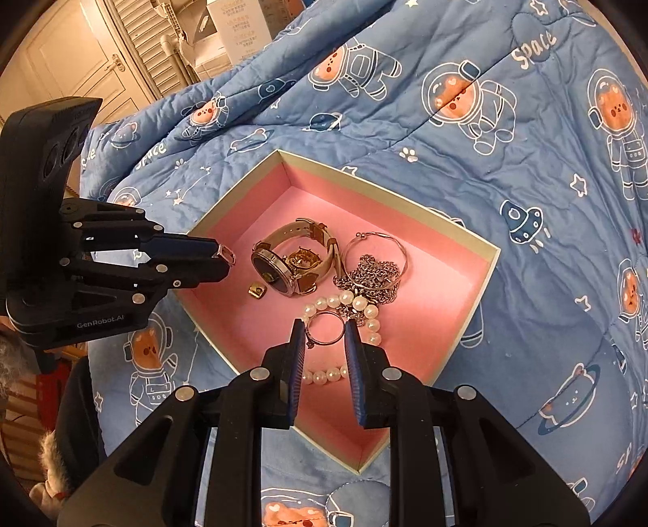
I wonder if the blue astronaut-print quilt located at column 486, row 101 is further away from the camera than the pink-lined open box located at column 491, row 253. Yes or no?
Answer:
Yes.
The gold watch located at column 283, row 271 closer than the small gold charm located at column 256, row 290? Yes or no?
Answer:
Yes.
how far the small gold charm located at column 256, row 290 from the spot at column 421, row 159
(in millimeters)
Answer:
204 mm.
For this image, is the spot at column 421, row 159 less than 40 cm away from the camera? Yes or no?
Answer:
Yes.
